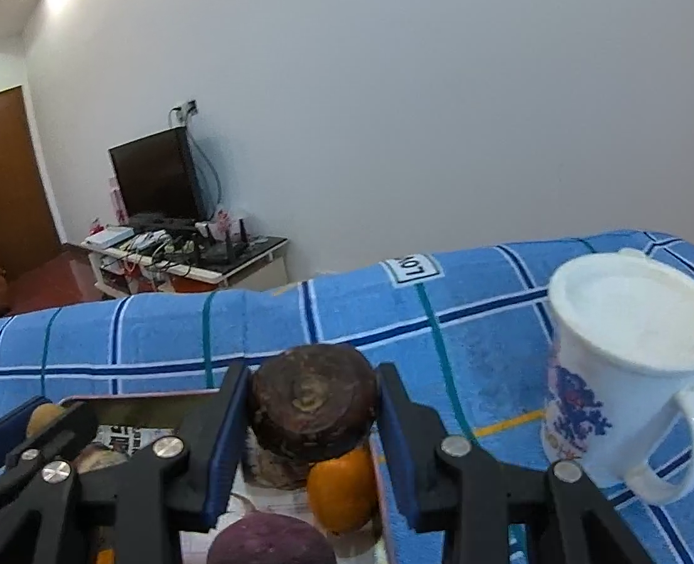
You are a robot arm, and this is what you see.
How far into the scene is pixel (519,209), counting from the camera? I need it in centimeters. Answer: 100.1 cm
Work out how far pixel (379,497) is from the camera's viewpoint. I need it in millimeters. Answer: 133 mm
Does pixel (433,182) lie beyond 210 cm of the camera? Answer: no
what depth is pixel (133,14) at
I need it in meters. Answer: 1.453 m
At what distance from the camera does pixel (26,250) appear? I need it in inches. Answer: 124.2 in
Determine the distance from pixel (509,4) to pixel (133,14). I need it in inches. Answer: 73.0 in
